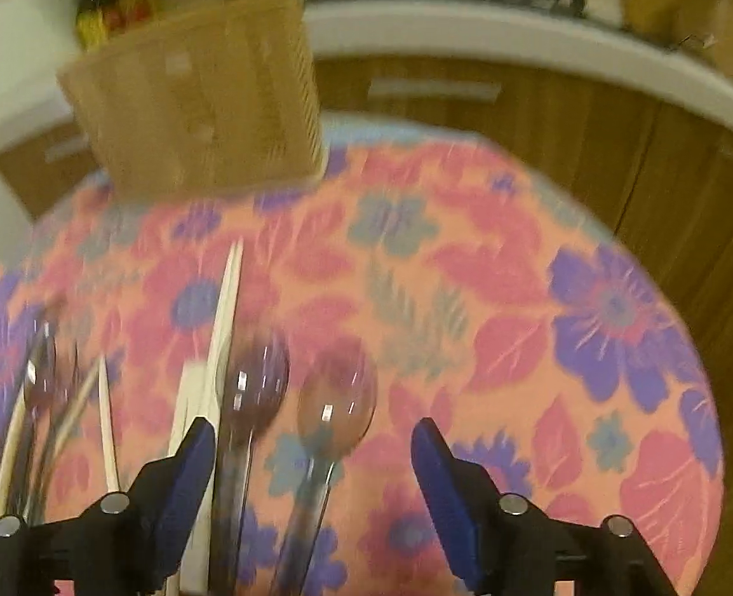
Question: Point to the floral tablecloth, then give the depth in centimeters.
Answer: (604, 325), 20 centimetres

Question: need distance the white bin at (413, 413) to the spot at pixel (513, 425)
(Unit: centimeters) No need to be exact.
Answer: Not visible

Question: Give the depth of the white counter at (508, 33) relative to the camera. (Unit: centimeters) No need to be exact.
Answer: Approximately 32 centimetres

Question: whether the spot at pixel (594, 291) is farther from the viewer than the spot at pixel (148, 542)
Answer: Yes

